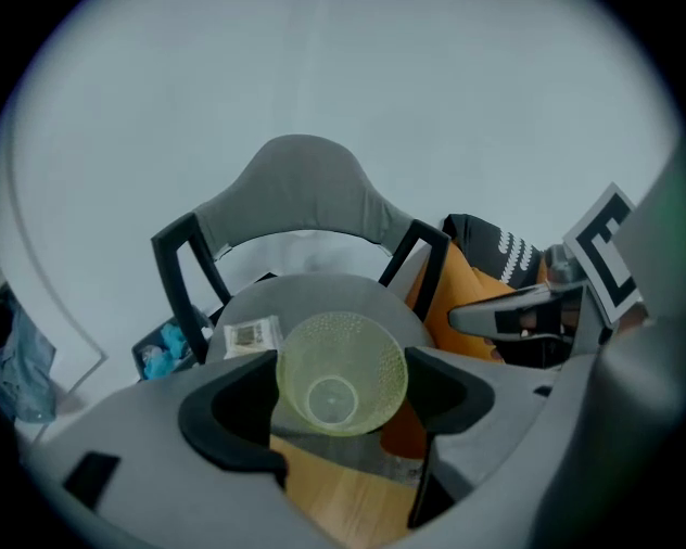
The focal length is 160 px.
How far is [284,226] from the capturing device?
44.5cm

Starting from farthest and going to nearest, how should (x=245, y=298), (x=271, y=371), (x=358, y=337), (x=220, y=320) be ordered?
(x=245, y=298), (x=220, y=320), (x=358, y=337), (x=271, y=371)

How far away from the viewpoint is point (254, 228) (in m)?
0.381

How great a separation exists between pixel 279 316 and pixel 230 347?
0.113 m

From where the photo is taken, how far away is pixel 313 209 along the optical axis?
46.3 centimetres

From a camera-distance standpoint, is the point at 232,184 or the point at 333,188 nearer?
the point at 232,184

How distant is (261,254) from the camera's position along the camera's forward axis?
0.857 metres

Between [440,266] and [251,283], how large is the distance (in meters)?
0.897

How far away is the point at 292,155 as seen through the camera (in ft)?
1.219

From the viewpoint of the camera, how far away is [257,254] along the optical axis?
83.6 cm

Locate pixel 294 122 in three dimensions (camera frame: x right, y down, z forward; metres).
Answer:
(-0.222, -0.699, 0.571)

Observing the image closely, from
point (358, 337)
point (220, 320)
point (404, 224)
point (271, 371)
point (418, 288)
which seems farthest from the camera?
point (418, 288)

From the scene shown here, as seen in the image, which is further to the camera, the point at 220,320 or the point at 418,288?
the point at 418,288

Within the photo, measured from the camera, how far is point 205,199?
0.461 m

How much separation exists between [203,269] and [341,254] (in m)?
0.676

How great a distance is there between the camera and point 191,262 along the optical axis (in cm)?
48.6

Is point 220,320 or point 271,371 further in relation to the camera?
point 220,320

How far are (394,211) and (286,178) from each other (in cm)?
30.5

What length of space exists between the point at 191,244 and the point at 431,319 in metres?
0.535

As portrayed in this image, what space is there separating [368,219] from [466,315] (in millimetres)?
390

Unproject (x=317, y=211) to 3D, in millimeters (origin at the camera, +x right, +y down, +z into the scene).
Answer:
(-76, -190, 467)

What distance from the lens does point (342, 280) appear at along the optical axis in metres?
0.454

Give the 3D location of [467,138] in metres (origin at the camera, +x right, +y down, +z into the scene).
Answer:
(0.476, -0.521, 0.424)
